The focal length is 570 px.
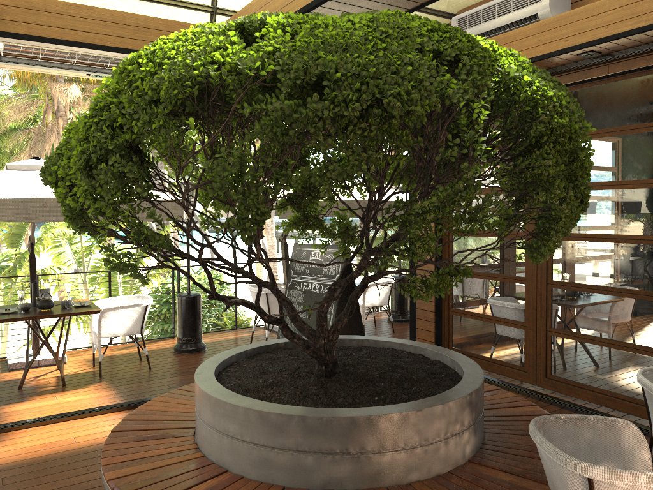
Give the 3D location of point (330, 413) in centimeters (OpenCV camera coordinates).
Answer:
(2, 79, 248)

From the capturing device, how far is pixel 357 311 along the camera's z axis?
589cm

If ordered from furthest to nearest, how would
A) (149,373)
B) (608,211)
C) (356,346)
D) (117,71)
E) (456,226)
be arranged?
(149,373) → (608,211) → (356,346) → (117,71) → (456,226)

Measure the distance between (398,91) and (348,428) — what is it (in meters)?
1.45

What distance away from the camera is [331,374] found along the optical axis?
10.0ft

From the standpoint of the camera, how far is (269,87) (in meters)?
1.98

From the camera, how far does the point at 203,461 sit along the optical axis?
2749 mm

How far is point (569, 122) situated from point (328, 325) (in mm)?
3785

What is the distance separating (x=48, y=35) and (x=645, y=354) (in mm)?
5206

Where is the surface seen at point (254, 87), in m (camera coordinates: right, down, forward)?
(-0.24, -0.49, 1.89)

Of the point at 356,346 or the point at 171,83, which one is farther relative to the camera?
the point at 356,346

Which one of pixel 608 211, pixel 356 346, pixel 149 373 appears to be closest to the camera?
pixel 356 346

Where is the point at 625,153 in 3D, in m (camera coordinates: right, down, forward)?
(2.48, -0.67, 4.68)

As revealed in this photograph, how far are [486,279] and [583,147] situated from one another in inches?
148

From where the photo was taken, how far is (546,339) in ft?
17.6

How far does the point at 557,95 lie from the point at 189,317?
5.65m

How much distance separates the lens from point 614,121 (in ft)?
15.6

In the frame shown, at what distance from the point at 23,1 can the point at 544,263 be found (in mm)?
4817

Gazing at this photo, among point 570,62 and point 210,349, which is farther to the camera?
point 210,349

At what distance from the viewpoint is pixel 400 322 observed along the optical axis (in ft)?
28.7

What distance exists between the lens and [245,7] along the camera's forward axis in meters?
4.25

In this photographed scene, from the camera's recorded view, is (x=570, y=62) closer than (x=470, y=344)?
Yes

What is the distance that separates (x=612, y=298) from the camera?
15.8 feet
